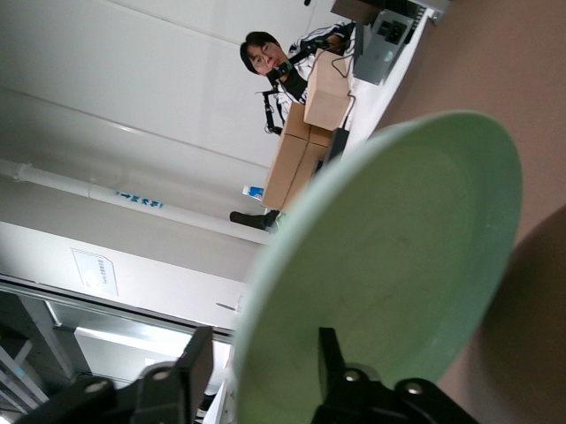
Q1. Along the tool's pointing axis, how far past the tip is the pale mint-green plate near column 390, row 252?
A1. approximately 1.2 centimeters

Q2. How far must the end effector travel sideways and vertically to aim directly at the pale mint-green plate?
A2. 6.3 centimeters to the right / 4.3 centimeters up

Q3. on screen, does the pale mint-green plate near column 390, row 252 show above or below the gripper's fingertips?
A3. above

